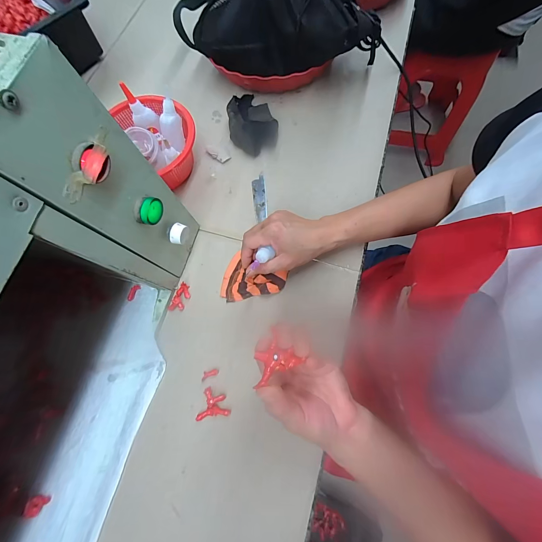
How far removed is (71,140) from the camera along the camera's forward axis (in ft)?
0.618

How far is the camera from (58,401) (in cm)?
35.7

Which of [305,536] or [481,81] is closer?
[305,536]

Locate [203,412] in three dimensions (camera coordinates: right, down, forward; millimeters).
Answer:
(-83, 171, 361)

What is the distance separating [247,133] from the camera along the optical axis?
44.3 cm

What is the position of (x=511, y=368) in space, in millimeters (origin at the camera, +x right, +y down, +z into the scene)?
(150, 60, 177)

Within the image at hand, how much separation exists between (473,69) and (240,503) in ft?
4.045

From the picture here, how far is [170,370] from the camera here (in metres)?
0.379

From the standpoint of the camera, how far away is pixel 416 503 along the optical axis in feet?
0.891

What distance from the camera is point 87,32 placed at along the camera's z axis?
1.557 ft

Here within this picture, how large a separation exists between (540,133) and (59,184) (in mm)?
343

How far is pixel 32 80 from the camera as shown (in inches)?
6.05

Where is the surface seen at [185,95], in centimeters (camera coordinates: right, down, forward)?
(-15.9, -33.0, 49.9)

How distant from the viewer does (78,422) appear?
0.354 metres

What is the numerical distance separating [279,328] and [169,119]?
13.42 inches

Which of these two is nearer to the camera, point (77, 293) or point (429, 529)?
point (429, 529)

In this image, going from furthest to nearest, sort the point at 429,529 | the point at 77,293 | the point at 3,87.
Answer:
the point at 77,293, the point at 429,529, the point at 3,87

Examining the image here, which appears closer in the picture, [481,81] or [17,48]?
[17,48]

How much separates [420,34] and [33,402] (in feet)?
3.660

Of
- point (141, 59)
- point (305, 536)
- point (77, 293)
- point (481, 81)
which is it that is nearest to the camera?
point (305, 536)

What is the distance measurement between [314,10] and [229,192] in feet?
0.970

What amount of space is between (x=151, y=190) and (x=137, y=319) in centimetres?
18.4

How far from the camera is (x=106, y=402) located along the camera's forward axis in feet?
1.181
